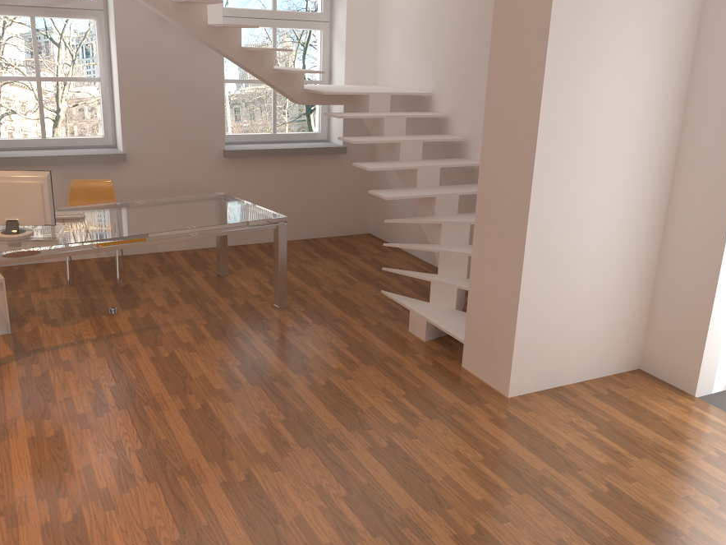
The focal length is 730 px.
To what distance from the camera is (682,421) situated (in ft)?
14.1

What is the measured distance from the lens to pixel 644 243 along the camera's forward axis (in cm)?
466

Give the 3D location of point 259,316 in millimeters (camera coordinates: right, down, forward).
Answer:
(-809, 345, 5651)

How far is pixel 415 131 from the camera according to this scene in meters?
7.24

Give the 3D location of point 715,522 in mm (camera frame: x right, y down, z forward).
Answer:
(1626, 1151, 3362)

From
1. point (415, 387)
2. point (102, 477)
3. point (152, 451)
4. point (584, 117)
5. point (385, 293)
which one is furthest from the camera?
point (385, 293)

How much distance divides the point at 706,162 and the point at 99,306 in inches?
175

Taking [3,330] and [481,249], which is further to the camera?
[3,330]

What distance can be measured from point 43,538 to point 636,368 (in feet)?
12.4

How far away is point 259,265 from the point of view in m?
6.95

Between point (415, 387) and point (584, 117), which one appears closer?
point (584, 117)

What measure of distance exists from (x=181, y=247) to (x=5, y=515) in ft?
14.4

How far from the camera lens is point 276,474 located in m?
3.58

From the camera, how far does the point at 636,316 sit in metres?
4.83

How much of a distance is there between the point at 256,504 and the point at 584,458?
174 centimetres

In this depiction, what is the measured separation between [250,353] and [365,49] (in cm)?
402

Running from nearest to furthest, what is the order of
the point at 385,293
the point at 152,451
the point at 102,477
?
the point at 102,477 → the point at 152,451 → the point at 385,293

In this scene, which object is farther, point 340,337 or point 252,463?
point 340,337

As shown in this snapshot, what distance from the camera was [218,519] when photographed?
10.6ft

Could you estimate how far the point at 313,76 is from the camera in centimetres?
970

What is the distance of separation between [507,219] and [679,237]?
46.0 inches

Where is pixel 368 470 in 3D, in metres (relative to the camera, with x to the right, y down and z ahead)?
(0.03, 1.00, 3.65)

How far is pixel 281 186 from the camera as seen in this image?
7.66 meters
